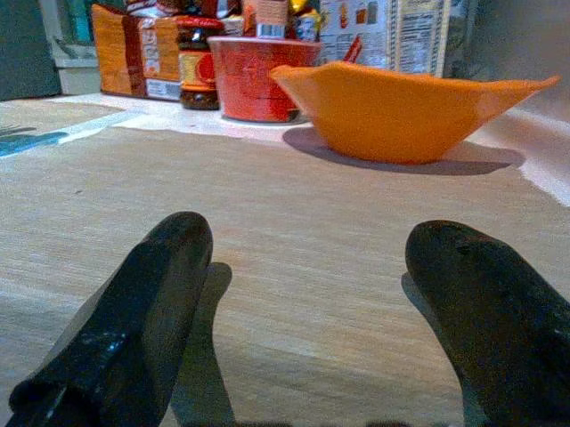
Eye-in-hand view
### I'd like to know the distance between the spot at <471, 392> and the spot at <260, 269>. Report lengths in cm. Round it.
7 centimeters

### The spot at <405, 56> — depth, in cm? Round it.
37 centimeters

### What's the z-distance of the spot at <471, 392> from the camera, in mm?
82 millimeters

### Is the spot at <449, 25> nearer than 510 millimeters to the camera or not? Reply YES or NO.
YES

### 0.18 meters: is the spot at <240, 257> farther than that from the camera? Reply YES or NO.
NO

